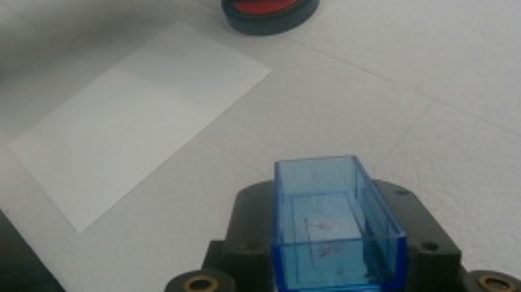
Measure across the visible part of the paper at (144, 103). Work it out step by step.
True size ≈ 14.5 cm
Edges: (44, 189), (216, 43)
Size in pixels = sqrt((216 - 44)^2 + (189 - 43)^2) = 226 px
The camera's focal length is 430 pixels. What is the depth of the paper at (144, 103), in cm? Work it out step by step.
Depth = focal length * true size / size in pixels = 430 * 14.5 / 226 = 27.6 cm
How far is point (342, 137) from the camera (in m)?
0.23
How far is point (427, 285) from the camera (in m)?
0.07
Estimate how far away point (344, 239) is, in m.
0.08
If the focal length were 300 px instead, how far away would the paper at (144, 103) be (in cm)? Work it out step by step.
Depth = focal length * true size / size in pixels = 300 * 14.5 / 226 = 19.2 cm
